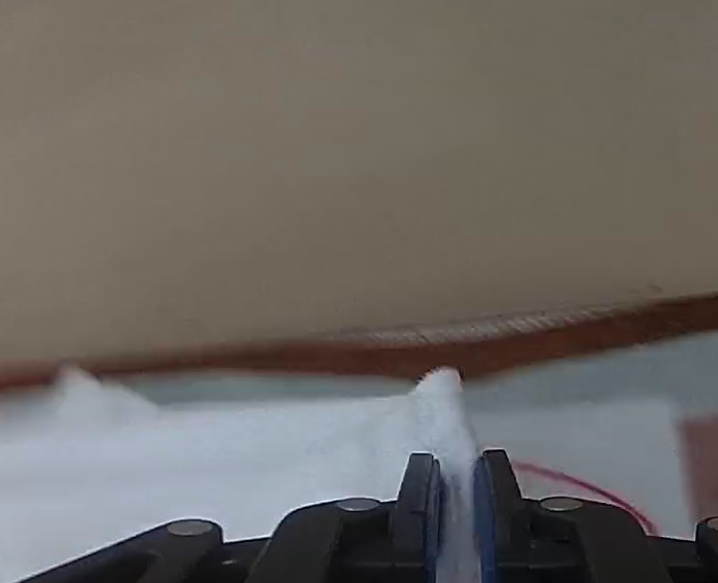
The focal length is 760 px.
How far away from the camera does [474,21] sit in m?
0.199

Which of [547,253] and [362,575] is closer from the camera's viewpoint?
[362,575]

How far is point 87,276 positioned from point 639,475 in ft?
0.699

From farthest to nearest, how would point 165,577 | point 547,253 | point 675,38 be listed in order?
point 547,253 → point 675,38 → point 165,577

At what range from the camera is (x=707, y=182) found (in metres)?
0.217

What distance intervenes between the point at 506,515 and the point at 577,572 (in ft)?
0.052

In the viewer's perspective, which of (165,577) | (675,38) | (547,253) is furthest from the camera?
(547,253)

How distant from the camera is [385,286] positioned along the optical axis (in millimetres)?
265

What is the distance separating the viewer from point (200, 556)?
0.083 m

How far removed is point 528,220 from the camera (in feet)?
0.782

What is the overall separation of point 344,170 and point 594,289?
0.308ft

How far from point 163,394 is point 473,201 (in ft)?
0.475

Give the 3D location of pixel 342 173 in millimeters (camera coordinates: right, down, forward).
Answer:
(-6, -37, 238)

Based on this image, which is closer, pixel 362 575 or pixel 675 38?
pixel 362 575

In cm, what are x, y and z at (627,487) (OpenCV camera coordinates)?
(7.5, 5.6, 19.9)

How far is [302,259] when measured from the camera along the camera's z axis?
10.39 inches

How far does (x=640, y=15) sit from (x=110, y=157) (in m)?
0.176

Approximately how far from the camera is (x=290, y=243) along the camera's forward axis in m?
0.259

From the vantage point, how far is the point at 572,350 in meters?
0.247

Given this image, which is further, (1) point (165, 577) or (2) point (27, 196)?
(2) point (27, 196)

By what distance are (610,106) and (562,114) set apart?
0.048 ft

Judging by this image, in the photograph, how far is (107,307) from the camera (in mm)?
296

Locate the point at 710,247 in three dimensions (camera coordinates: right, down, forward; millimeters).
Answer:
(116, -15, 231)
